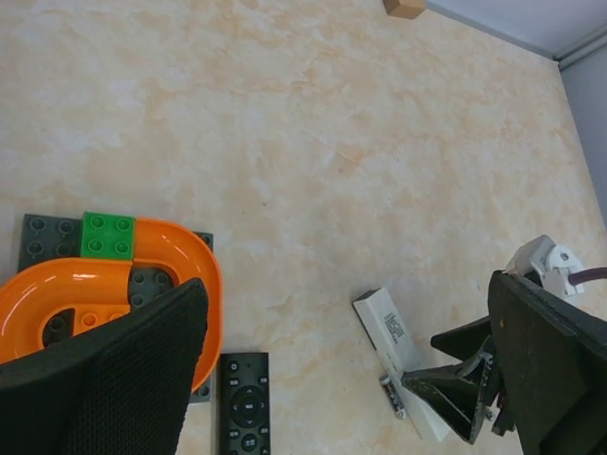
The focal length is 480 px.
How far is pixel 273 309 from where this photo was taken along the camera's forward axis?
1.359 ft

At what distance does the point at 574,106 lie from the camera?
883 mm

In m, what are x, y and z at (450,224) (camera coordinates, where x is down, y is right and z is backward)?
(-0.004, 0.177, -0.563)

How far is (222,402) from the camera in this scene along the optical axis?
0.362 m

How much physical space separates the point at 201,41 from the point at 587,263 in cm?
63.9

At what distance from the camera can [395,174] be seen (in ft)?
1.767

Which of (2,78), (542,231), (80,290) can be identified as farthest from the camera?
(542,231)

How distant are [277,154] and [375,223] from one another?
0.413 ft

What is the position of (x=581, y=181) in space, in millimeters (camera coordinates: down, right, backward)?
(-78, 476, -775)

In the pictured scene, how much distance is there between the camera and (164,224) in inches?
14.13

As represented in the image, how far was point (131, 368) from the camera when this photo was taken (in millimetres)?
98

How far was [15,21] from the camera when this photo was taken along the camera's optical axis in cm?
37.3

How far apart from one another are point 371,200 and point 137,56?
0.256 meters

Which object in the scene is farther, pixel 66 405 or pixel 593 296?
pixel 593 296

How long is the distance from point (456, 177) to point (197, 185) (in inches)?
13.21

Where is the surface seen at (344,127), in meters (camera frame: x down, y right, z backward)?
(-0.108, 0.045, -0.516)

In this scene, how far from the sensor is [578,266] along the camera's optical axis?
32.8 centimetres

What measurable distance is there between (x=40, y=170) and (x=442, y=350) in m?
0.371

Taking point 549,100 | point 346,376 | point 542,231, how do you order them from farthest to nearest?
point 549,100, point 542,231, point 346,376

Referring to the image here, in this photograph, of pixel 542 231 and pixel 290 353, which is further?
pixel 542 231

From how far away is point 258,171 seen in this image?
445 mm

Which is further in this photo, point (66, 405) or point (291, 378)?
point (291, 378)

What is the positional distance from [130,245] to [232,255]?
0.296 feet
